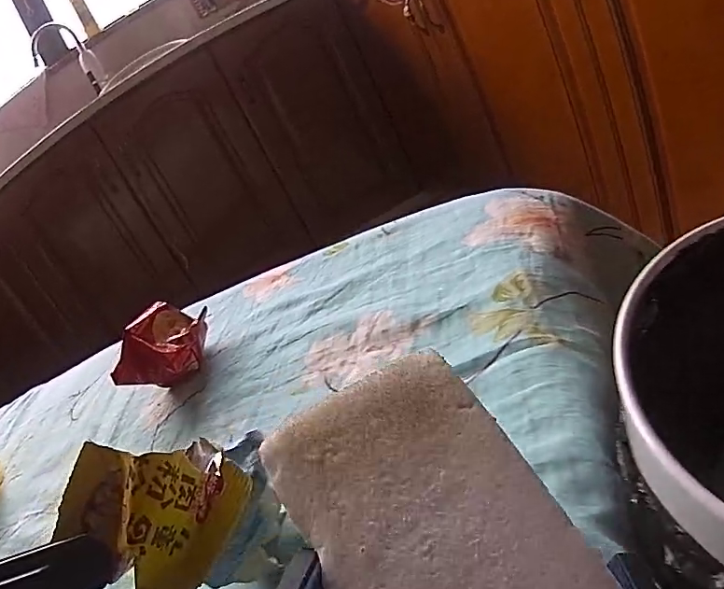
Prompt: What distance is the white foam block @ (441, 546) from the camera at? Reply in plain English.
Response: The camera is 0.3 ft from the white foam block @ (441, 546).

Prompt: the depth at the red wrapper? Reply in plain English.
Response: Its depth is about 1.3 ft.

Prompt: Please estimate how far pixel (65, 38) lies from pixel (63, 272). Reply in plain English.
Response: Straight line: 2.9 ft.

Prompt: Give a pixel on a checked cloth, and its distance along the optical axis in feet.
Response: I'd need a view that shows the checked cloth, and this one doesn't.

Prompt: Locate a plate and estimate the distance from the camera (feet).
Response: The camera can't see the plate from here.

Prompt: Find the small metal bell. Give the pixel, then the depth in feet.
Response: The camera can't see the small metal bell from here.

